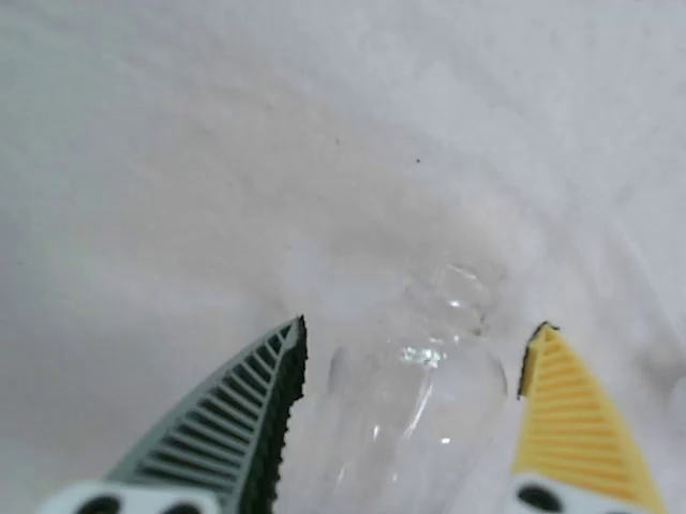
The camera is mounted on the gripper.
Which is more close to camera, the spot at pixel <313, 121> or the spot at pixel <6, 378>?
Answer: The spot at pixel <313, 121>
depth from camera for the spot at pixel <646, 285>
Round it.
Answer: 13 centimetres
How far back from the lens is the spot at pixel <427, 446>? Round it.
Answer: 14 centimetres
